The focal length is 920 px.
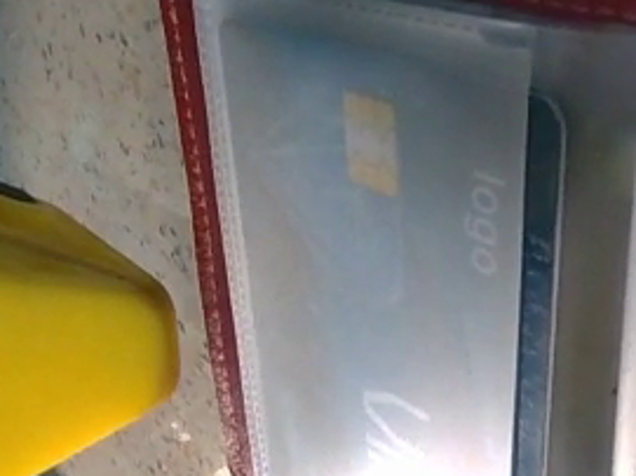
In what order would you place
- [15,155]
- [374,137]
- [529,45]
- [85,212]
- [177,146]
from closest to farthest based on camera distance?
[529,45], [374,137], [177,146], [85,212], [15,155]

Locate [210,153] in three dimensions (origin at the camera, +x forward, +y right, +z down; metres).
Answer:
(0.141, -0.016, -0.013)

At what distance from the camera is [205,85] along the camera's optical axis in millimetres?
133

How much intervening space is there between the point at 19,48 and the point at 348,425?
0.412 ft

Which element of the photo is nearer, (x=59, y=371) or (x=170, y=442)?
(x=59, y=371)

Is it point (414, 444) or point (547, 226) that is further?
point (414, 444)

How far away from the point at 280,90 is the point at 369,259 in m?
0.024

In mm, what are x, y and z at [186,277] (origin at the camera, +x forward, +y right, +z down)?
(181, -25, 8)

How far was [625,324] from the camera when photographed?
0.275 ft

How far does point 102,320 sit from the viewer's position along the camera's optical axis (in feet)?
0.364

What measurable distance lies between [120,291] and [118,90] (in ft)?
0.244

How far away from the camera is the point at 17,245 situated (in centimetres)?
11.6

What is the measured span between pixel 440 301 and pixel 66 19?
113 millimetres

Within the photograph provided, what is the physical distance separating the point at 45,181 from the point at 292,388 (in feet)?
0.374

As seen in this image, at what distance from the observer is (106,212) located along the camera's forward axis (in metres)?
0.203

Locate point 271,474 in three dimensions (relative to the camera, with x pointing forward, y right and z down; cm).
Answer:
(15.7, -0.8, 4.1)

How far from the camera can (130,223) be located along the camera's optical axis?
0.194 meters

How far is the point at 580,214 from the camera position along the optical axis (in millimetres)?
85

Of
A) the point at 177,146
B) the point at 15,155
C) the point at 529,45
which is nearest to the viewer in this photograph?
the point at 529,45

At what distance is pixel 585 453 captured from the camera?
94 millimetres

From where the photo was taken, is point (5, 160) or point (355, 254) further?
point (5, 160)

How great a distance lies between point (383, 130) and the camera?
10.3cm

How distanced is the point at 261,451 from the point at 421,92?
0.083 meters
